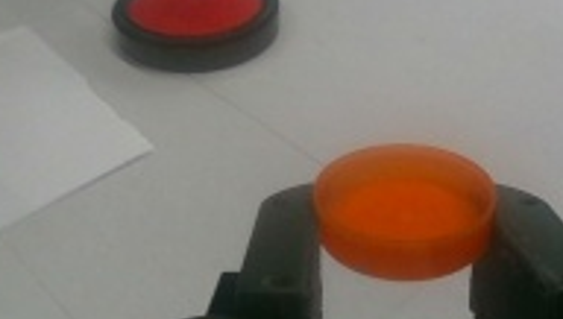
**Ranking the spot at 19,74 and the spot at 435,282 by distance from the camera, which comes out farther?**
the spot at 19,74

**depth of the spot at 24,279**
approximately 0.186 meters

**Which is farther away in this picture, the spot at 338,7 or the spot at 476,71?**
the spot at 338,7

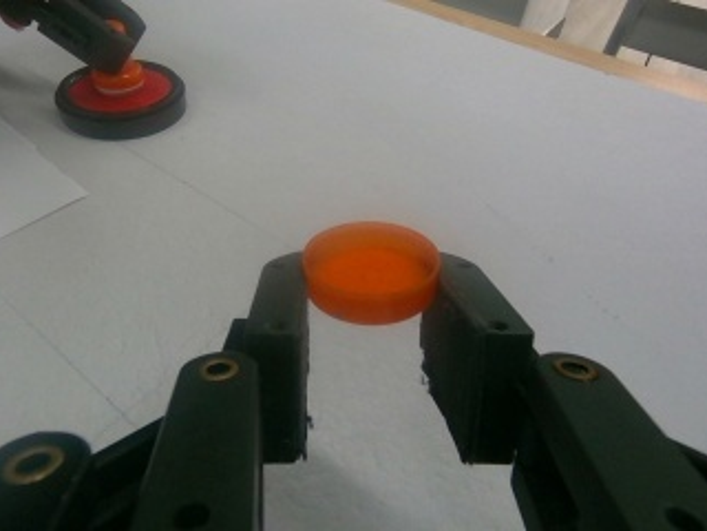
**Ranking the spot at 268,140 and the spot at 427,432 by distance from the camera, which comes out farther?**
the spot at 268,140

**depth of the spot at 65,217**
approximately 0.203 meters

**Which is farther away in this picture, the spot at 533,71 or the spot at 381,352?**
the spot at 533,71

